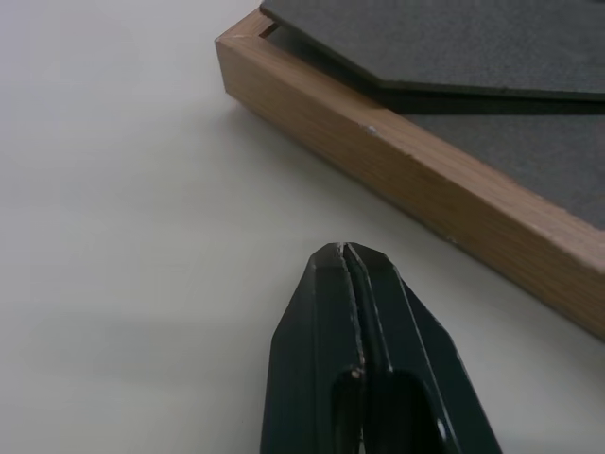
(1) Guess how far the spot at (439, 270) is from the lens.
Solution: 4.0in
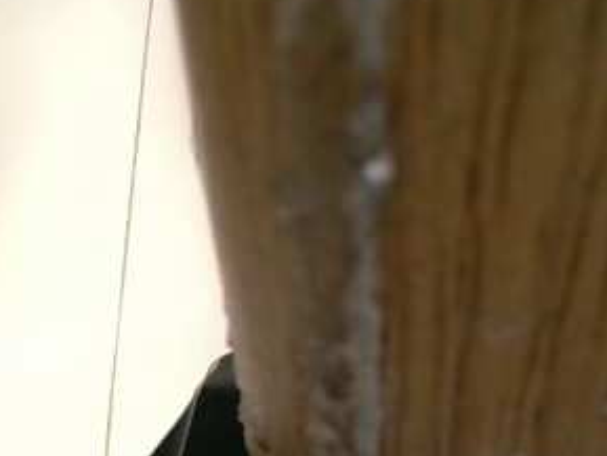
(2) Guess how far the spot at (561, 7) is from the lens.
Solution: 1.4in
